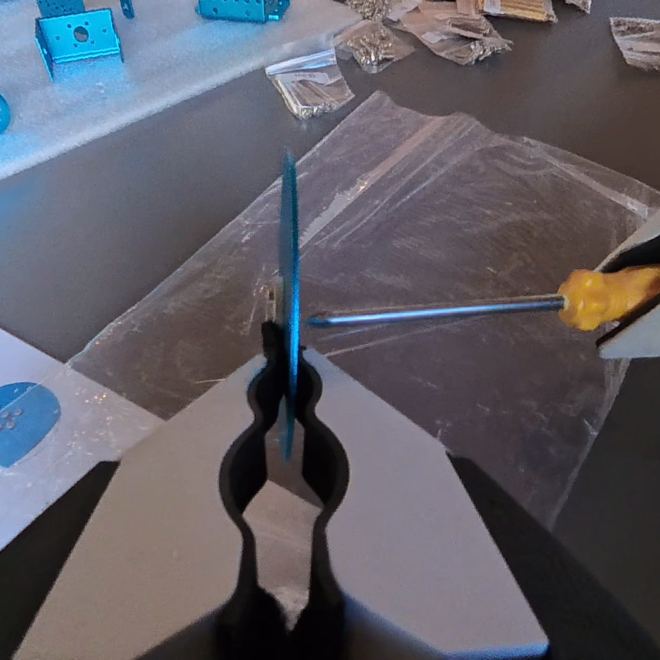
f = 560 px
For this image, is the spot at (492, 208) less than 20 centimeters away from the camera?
No

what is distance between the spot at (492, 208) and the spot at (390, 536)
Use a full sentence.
The spot at (492, 208) and the spot at (390, 536) sit about 21.9 centimeters from each other.

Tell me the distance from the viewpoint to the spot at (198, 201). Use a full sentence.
The distance from the camera to the spot at (198, 201) is 27.3 centimeters.

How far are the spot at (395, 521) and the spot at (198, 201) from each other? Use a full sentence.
The spot at (395, 521) and the spot at (198, 201) sit about 22.4 centimeters from each other.

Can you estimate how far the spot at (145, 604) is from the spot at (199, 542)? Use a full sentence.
As the crow flies, the spot at (199, 542) to the spot at (145, 604) is 1.2 centimeters.

